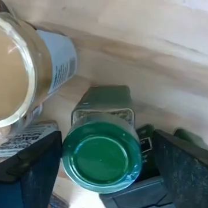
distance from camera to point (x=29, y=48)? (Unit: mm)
83 mm
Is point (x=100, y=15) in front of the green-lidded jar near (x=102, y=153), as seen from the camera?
no
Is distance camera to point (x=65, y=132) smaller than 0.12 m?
no
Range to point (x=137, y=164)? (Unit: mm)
94 mm
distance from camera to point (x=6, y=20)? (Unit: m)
0.081 m
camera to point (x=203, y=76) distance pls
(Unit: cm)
18.7 cm
